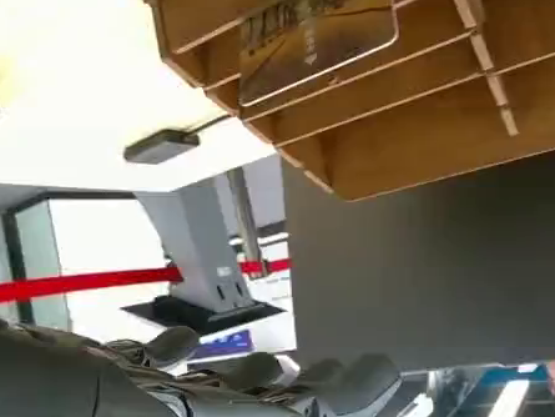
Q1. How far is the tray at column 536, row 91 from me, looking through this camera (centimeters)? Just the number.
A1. 24.2

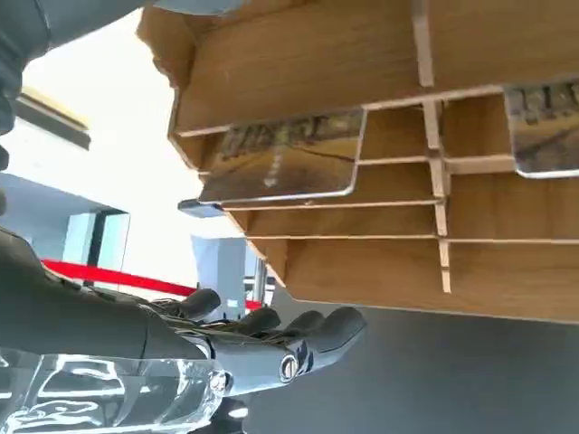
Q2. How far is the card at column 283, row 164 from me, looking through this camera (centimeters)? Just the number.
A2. 12.2

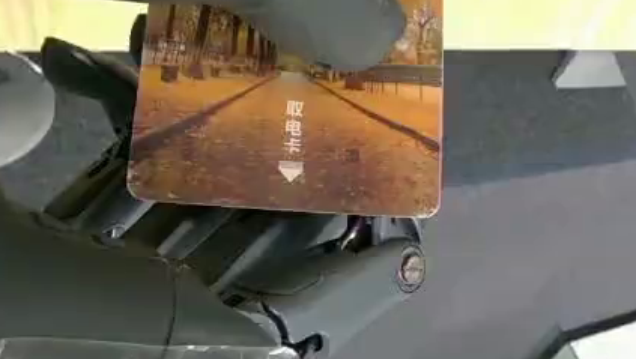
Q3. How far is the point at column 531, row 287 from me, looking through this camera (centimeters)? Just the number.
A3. 260.2

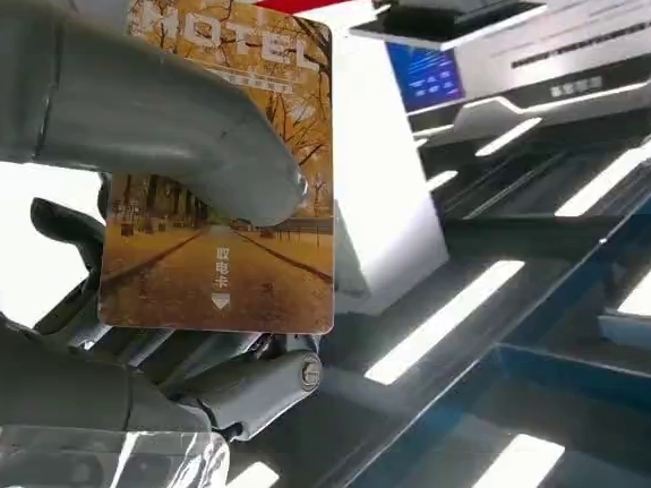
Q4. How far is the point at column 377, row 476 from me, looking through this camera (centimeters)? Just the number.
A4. 207.6

